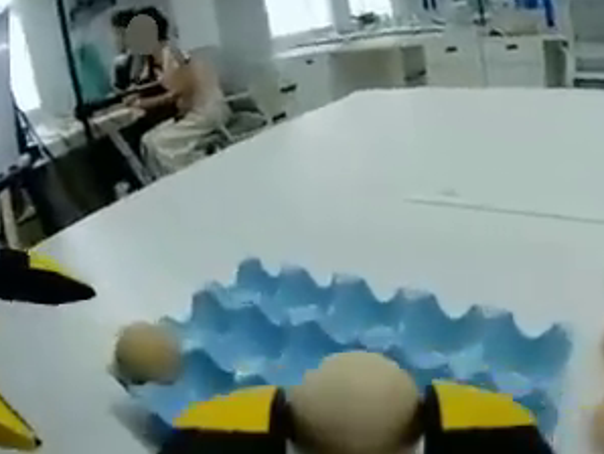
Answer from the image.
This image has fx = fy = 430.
Question: How far is the tan egg at <355, 414> from me, looking through this camera?
Options: 0.367 m | 0.104 m | 0.195 m | 0.055 m
Answer: 0.104 m

Question: I want to know how far pixel <136, 120> is from pixel <414, 78>.
Options: 2.631 m | 5.174 m
Answer: 2.631 m

Question: Is the white strip at <546, 211> in front of the blue egg tray at <311, 327>, as seen from the camera?
Options: No | Yes
Answer: No

Question: As seen in the photo, which lies farther from the camera: pixel <473, 11> or pixel <359, 136>?
Options: pixel <473, 11> | pixel <359, 136>
Answer: pixel <473, 11>

Question: Identify whichever of pixel <335, 25> and pixel <586, 9> lies farther from the camera.
Options: pixel <586, 9> | pixel <335, 25>
Answer: pixel <335, 25>

Question: Find the depth of pixel <136, 120>.
Options: 2.114 m | 3.644 m
Answer: 2.114 m

Question: What's the depth of pixel <475, 321> in this frame?
Options: 0.219 m | 0.825 m | 0.425 m
Answer: 0.219 m

